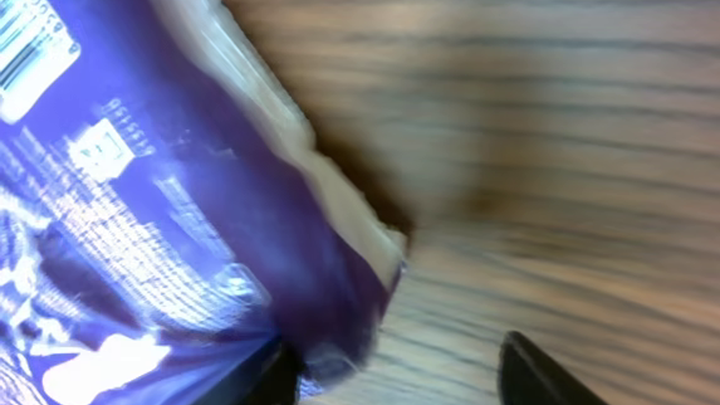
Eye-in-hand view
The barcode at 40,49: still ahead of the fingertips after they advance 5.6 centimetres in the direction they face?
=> no
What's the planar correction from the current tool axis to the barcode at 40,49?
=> The sideways and vertical offset from the gripper's axis to the barcode at 40,49 is 0.085 metres left and 0.064 metres up.
